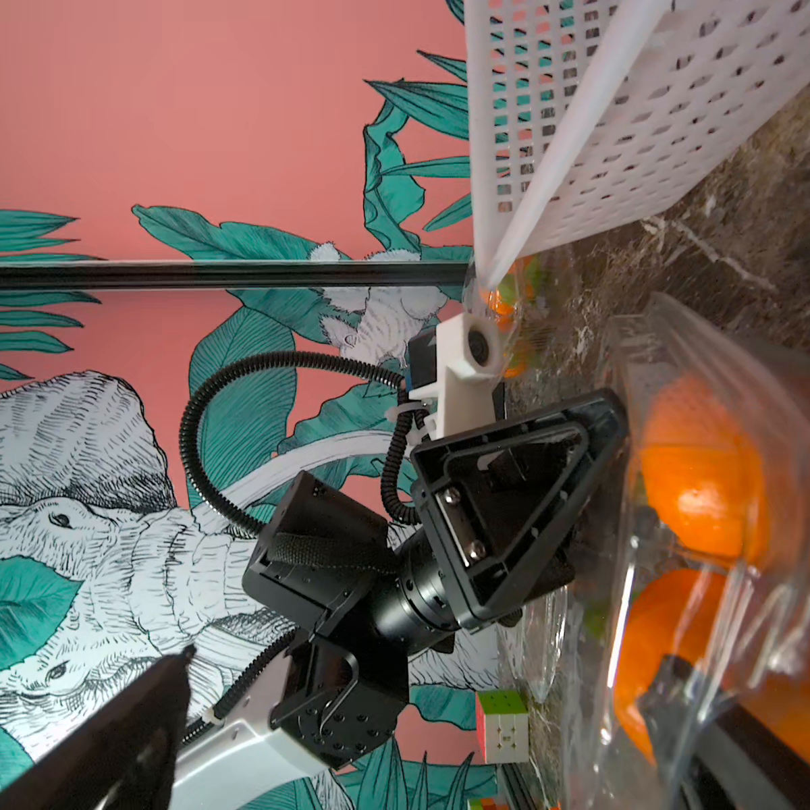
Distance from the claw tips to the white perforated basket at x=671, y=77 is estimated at 0.167 m.
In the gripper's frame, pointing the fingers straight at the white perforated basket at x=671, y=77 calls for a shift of 0.074 m to the right and 0.112 m up.
